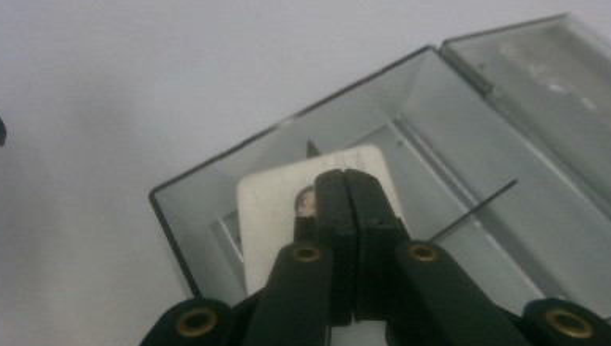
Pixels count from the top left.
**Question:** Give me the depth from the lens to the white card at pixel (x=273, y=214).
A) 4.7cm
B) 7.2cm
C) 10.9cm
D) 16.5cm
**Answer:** C

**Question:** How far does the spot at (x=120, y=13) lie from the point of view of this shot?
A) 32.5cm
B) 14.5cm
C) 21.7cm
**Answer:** C

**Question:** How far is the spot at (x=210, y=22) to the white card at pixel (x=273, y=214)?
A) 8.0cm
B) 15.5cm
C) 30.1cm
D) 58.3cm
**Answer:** B

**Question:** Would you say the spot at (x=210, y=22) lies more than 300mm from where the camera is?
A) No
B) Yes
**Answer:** A

